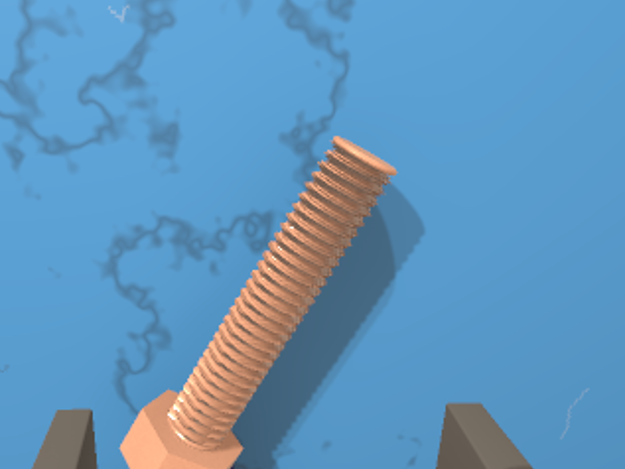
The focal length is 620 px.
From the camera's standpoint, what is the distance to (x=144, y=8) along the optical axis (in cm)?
15.9

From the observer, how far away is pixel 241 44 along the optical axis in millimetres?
168

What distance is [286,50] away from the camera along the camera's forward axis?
0.561ft

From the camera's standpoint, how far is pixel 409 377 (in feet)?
0.72

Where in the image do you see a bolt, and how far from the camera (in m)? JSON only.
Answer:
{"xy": [253, 335], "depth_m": 0.173}

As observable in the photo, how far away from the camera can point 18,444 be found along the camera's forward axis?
0.20 meters

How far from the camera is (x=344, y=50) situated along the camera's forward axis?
174 millimetres

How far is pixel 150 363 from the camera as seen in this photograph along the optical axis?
0.646 feet
